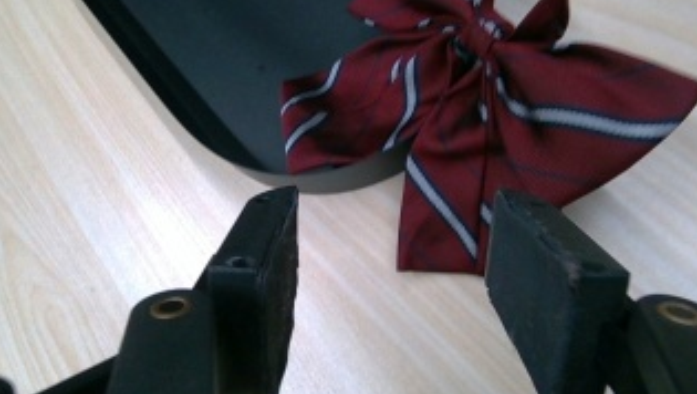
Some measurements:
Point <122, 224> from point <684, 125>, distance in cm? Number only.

25.3

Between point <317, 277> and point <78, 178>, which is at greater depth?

point <78, 178>

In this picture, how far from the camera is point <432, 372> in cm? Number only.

18.6

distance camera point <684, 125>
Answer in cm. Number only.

18.8

